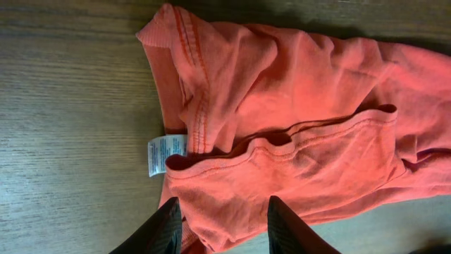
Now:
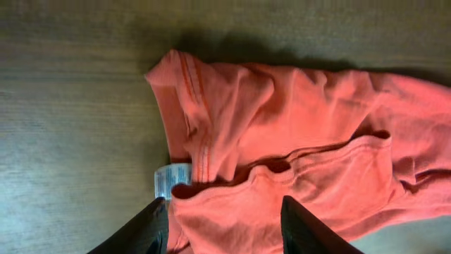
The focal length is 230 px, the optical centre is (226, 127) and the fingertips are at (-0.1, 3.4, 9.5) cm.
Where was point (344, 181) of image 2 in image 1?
[345, 157]
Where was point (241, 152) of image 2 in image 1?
[239, 121]
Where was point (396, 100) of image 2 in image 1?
[404, 73]
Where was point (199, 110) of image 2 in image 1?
[196, 72]
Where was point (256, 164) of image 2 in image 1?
[256, 136]
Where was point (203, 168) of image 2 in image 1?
[199, 139]
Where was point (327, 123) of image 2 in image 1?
[331, 94]
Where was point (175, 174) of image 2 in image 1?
[169, 146]
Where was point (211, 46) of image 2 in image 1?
[209, 3]
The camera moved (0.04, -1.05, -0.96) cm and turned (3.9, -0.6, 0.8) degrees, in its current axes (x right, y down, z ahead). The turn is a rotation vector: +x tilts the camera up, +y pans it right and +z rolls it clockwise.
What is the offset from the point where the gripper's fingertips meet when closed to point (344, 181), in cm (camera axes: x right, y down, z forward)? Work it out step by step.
In image 1: (345, 157)
Lens distortion: small
Corrected for the turn = (345, 157) rotated by (-3.9, 0.6, -0.8) degrees = (350, 172)
Shift in y = 172 - 181 = -9 px, too small to triangulate
Estimated depth ≈ 20.5 cm
Right of the camera = (x - centre x) × depth / focal length = (344 - 226) × 20.5 / 230 = 10.5 cm
Down from the camera = (y - centre y) × depth / focal length = (181 - 127) × 20.5 / 230 = 4.8 cm
From the fingertips = (right, down, depth) - fingertips = (10.5, 4.8, 20.5) - (-0.1, 3.4, 9.5) = (10.6, 1.4, 11.0) cm
Between the fingers? no
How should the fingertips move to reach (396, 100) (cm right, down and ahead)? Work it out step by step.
In image 1: (404, 73)
Lens distortion: small
Corrected for the turn = (404, 73) rotated by (-3.9, 0.6, -0.8) degrees = (405, 86)
Shift in y = 86 - 100 = -14 px
Pixels from centre = 86 - 127 = -41 px
Depth = (focal length × move down - pixels from centre × move ahead) / shift = (230 × (-1.05) - (-41) × (-0.96)) / (-14) = (-241.5 - 39.36) / (-14) = -280.86 / (-14) = 20.1 cm
Right of the camera ≈ 15.1 cm
Down from the camera ≈ -2.4 cm
From the fingertips = (right, down, depth) - fingertips = (15.1, -2.4, 20.1) - (-0.1, 3.4, 9.5) = (15.2, -5.8, 10.6) cm
Between the fingers? no
